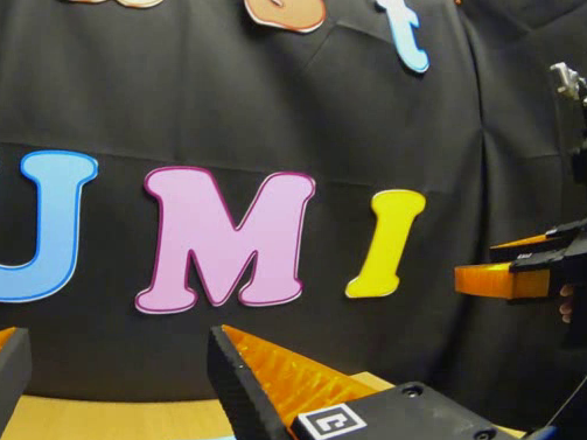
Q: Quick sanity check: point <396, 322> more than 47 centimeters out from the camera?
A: Yes
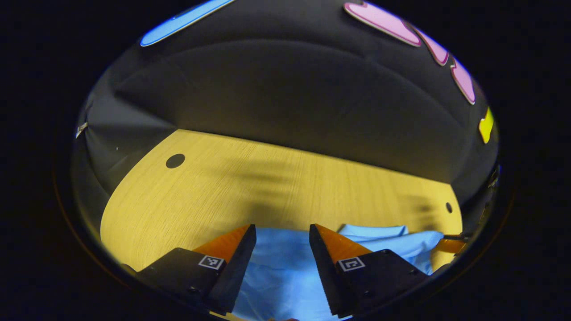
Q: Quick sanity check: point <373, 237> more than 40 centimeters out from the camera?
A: No
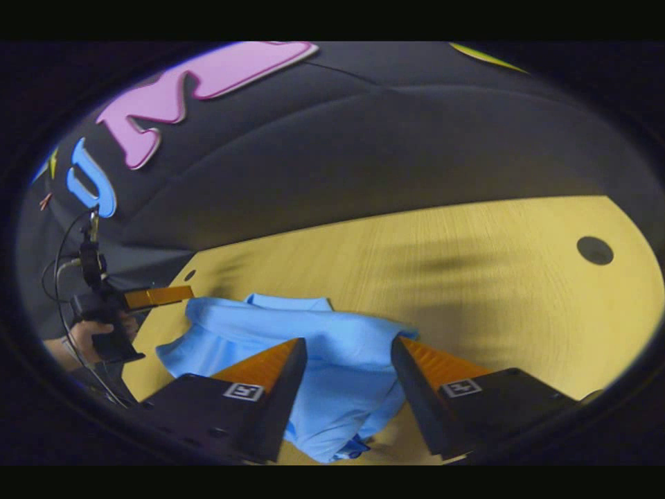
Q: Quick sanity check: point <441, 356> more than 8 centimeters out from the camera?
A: Yes
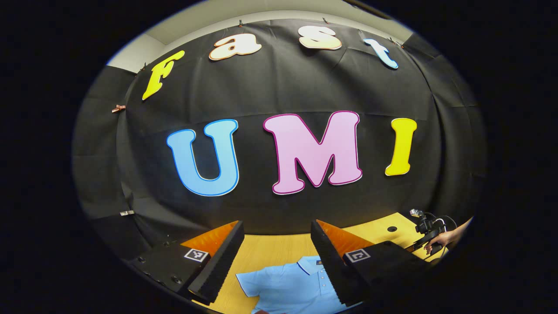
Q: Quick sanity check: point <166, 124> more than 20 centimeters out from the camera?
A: Yes
